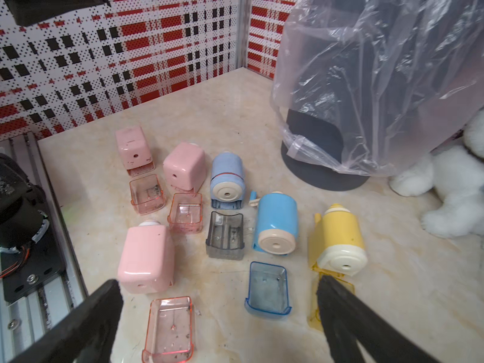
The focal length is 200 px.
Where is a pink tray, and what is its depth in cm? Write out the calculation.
Location: (169, 326)
Endpoints: (147, 329), (193, 329)
Size in pixels = 193 − 147 = 46 px
Physical size ≈ 5.9 cm
Distance = focal length × physical size / size in pixels = 200 × 5.9 / 46 = 25.7 cm
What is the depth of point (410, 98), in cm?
22.3
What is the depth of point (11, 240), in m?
0.296
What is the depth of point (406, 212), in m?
0.381
